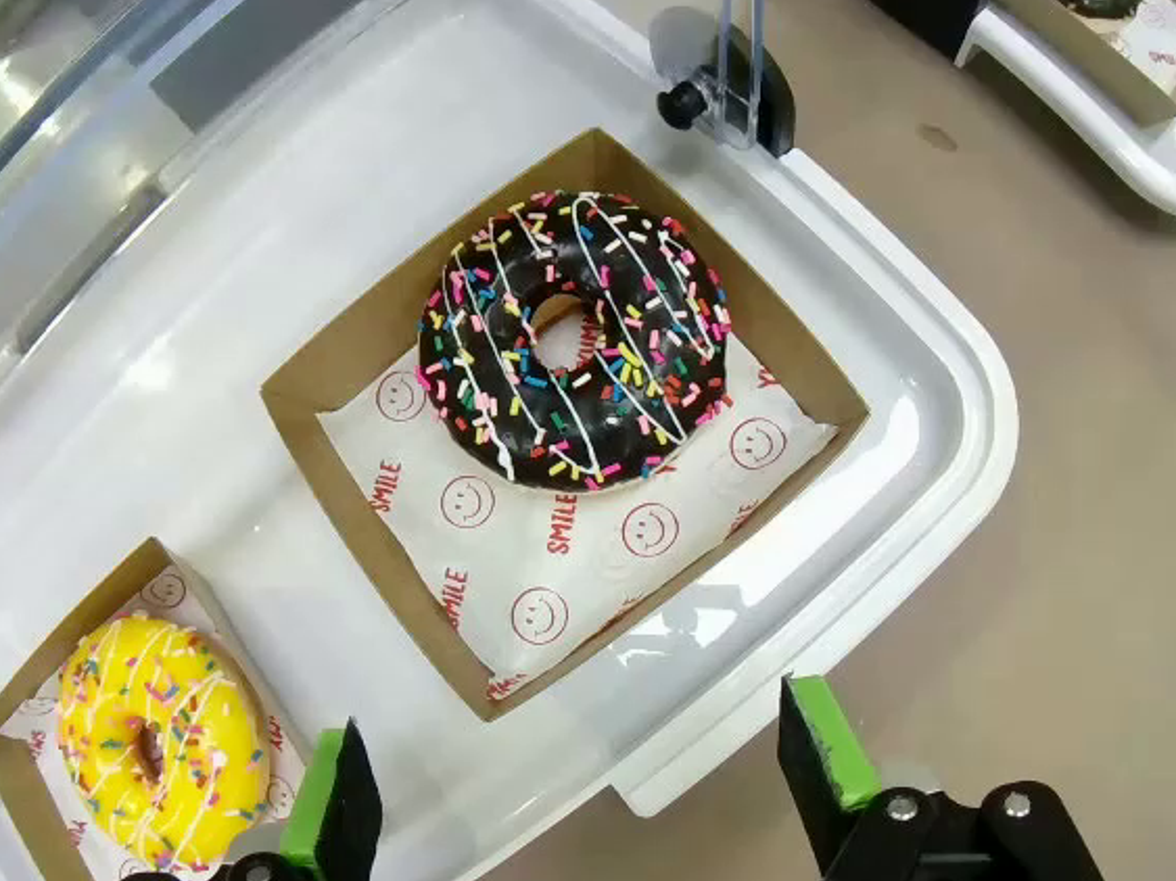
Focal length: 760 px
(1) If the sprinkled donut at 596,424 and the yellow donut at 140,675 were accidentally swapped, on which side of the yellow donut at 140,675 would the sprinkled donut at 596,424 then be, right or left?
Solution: left
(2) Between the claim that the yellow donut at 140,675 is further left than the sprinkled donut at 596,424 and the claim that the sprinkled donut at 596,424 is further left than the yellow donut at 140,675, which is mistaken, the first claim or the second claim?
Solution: the second claim
